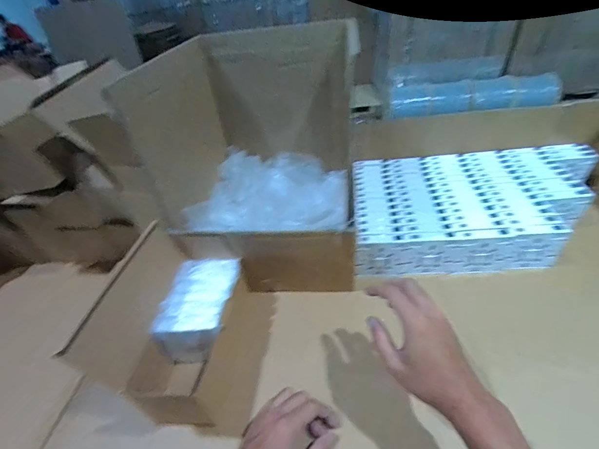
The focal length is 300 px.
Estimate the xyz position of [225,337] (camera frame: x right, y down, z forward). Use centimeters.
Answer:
(-11.7, 17.9, 46.9)

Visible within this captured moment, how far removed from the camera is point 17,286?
611mm

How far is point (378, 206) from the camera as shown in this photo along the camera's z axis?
1.922 ft

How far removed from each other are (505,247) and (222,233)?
1.565 feet

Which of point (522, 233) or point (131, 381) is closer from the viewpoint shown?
point (131, 381)

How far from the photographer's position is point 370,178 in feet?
2.170

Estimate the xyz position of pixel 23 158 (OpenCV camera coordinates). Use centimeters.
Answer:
(-56.8, -13.7, 61.1)

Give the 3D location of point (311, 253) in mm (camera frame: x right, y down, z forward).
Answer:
(20, 48, 487)

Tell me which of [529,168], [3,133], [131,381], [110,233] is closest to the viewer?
[131,381]

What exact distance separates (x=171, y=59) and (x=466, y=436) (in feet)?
2.022

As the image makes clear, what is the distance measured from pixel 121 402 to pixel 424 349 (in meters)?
0.413

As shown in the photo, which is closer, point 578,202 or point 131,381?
point 131,381

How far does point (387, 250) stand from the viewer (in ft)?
1.718

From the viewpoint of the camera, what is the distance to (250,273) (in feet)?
1.724

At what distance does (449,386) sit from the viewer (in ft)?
0.907

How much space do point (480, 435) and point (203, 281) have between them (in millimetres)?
372

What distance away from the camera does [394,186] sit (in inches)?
24.81

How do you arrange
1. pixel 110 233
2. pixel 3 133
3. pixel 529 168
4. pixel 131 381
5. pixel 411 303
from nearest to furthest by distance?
pixel 411 303
pixel 131 381
pixel 3 133
pixel 529 168
pixel 110 233

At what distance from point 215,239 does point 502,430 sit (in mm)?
407

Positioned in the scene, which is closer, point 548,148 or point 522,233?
point 522,233

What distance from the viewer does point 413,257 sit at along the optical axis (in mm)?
529

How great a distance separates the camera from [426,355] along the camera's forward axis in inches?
11.34

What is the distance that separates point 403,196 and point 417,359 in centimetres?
37.6
